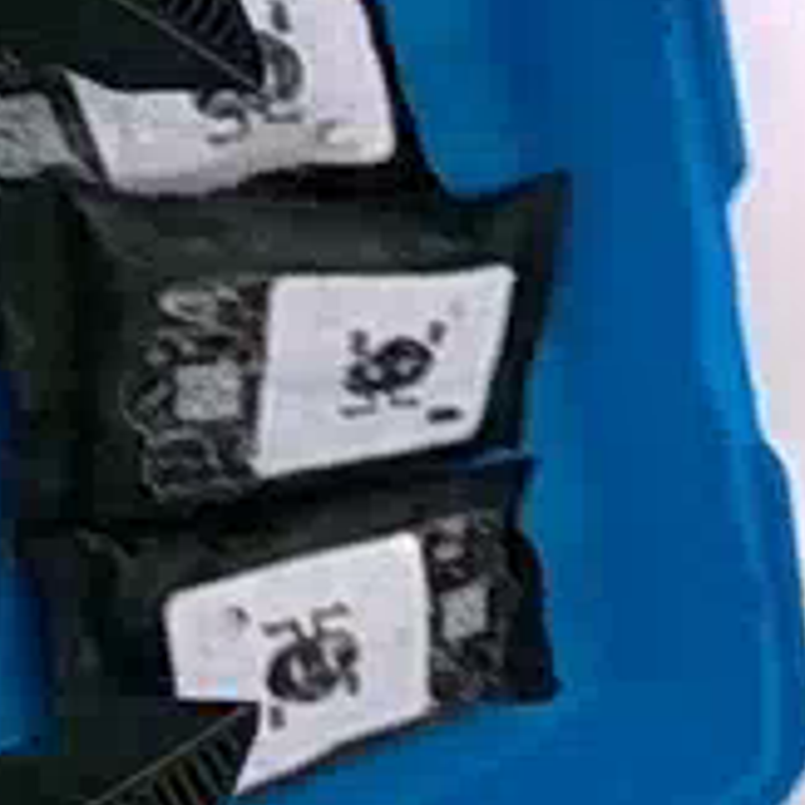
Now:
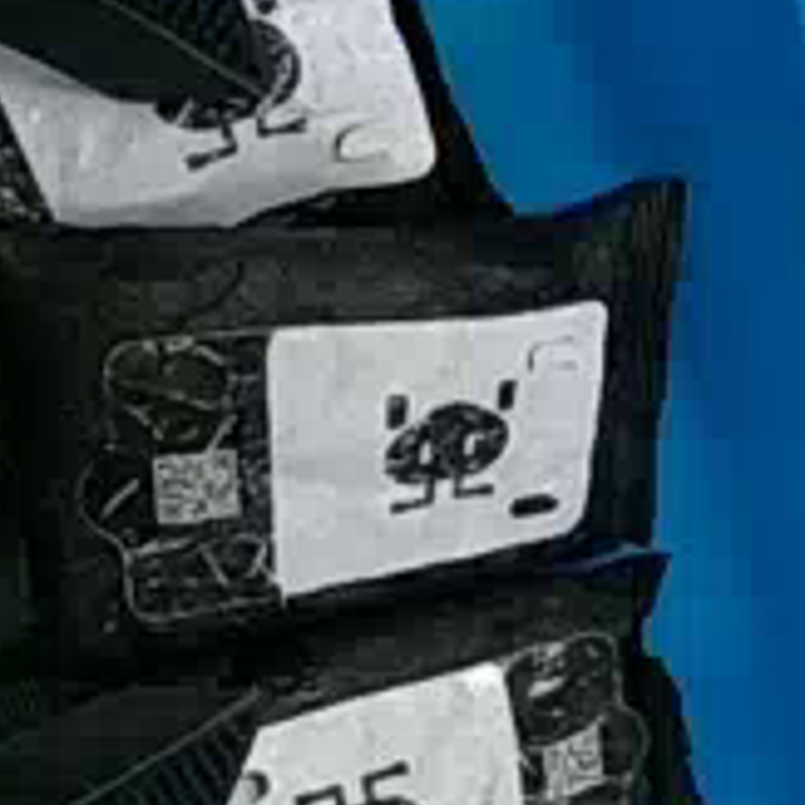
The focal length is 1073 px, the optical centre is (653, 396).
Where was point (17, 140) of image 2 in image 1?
[85, 121]
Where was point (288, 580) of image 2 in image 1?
[265, 465]
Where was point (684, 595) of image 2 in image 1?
[550, 488]
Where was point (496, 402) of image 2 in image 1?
[428, 338]
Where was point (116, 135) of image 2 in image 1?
[158, 119]
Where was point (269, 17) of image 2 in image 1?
[282, 36]
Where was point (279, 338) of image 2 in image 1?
[281, 285]
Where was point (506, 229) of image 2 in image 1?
[444, 208]
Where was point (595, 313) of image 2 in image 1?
[503, 274]
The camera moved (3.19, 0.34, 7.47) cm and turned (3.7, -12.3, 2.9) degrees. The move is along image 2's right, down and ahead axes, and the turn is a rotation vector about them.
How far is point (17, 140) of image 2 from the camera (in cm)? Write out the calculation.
Match in image 1: (85, 121)
Lens distortion: small
Corrected for the turn = (85, 121) rotated by (-3.7, 12.3, -2.9) degrees = (349, 234)
Shift in x = 349 − 17 = 332 px
Pixels from centre = 349 − 653 = -304 px
Depth = (focal length × move right − pixels from centre × move ahead) / shift = (1073 × 3.19 − (-304) × 7.47) / 332 = (3422.87 − (-2270.88)) / 332 = 5693.75 / 332 = 17.1 cm
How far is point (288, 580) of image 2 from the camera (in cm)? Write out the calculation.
Match in image 1: (265, 465)
Lens distortion: small
Corrected for the turn = (265, 465) rotated by (-3.7, 12.3, -2.9) degrees = (514, 543)
Shift in x = 514 − 288 = 226 px
Pixels from centre = 514 − 653 = -139 px
Depth = (focal length × move right − pixels from centre × move ahead) / shift = (1073 × 3.19 − (-139) × 7.47) / 226 = (3422.87 − (-1038.33)) / 226 = 4461.2 / 226 = 19.7 cm
